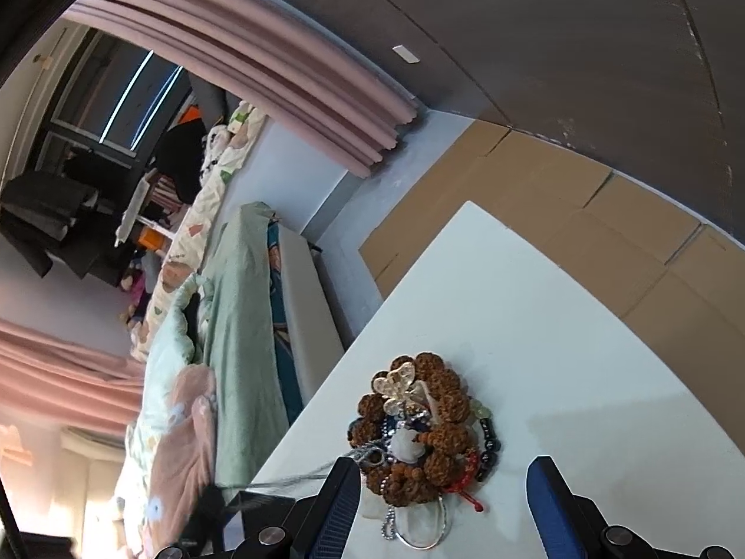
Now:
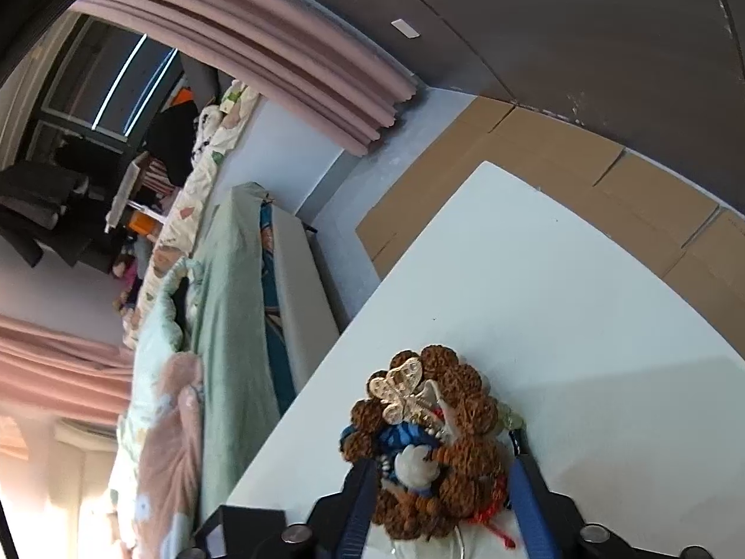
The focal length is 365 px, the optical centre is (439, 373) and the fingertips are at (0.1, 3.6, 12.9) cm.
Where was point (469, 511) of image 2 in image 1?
[446, 481]
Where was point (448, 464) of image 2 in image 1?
[431, 444]
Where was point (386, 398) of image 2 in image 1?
[386, 394]
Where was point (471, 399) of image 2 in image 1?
[449, 395]
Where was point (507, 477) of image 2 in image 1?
[478, 456]
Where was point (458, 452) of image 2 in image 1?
[437, 434]
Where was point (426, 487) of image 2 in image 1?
[413, 462]
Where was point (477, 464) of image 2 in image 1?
[450, 443]
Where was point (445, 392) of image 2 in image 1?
[431, 389]
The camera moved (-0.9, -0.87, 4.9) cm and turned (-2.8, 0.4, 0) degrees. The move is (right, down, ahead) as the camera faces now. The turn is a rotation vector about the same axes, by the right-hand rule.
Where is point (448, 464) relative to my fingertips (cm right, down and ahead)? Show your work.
In image 1: (431, 444)
Lens distortion: small
With the camera's turn undone = (431, 444) rotated by (2.8, -0.4, 0) degrees = (429, 426)
Shift in y = 426 - 464 = -38 px
Pixels from centre = 426 - 373 = 53 px
Depth = (focal length × move down - pixels from centre × move ahead) / shift = (365 × (-0.87) - 53 × 4.9) / (-38) = (-317.55 - 259.7) / (-38) = -577.25 / (-38) = 15.2 cm
Right of the camera = (x - centre x) × depth / focal length = (448 - 439) × 15.2 / 365 = 0.4 cm
Down from the camera = (y - centre y) × depth / focal length = (464 - 373) × 15.2 / 365 = 3.8 cm
Offset = (right, down, depth) - fingertips = (0.4, 3.8, 15.2) - (0.1, 3.6, 12.9) = (0.3, 0.2, 2.3) cm
Would the fingertips close on that exact spot? no
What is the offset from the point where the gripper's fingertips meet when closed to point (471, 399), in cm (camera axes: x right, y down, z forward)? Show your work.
In image 1: (449, 395)
Lens distortion: small
With the camera's turn undone = (449, 395) rotated by (2.8, -0.4, 0) degrees = (446, 377)
Shift in x = 446 - 471 = -25 px
Pixels from centre = 446 - 439 = 7 px
Depth = (focal length × move right - pixels from centre × move ahead) / shift = (365 × (-0.9) - 7 × 4.9) / (-25) = (-328.5 - 34.3) / (-25) = -362.8 / (-25) = 14.5 cm
Right of the camera = (x - centre x) × depth / focal length = (471 - 439) × 14.5 / 365 = 1.3 cm
Down from the camera = (y - centre y) × depth / focal length = (399 - 373) × 14.5 / 365 = 1.0 cm
Offset = (right, down, depth) - fingertips = (1.3, 1.0, 14.5) - (0.1, 3.6, 12.9) = (1.2, -2.6, 1.6) cm
Would the fingertips close on that exact spot? no
